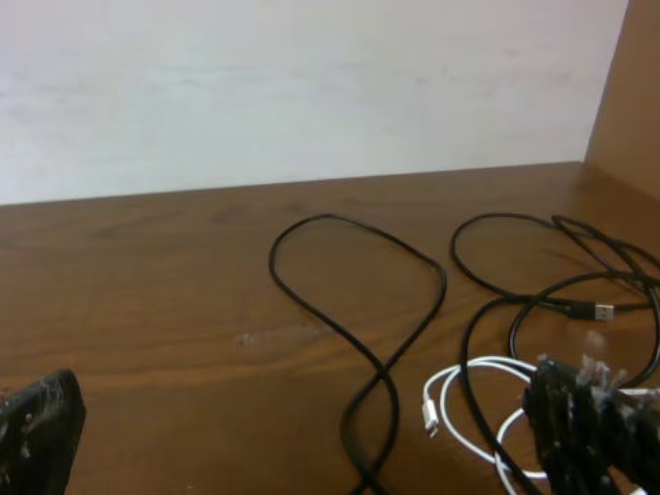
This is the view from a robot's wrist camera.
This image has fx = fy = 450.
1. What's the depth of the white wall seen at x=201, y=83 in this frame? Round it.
0.54 m.
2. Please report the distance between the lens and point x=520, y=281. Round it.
0.44 m.
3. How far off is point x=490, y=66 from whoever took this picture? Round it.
0.62 m.
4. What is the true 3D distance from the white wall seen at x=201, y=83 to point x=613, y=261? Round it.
0.50 m.
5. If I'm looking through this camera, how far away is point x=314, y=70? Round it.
0.56 m.
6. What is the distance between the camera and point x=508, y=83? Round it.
0.63 m.
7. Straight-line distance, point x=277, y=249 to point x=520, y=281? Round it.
0.24 m.
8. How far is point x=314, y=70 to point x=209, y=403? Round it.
0.43 m.
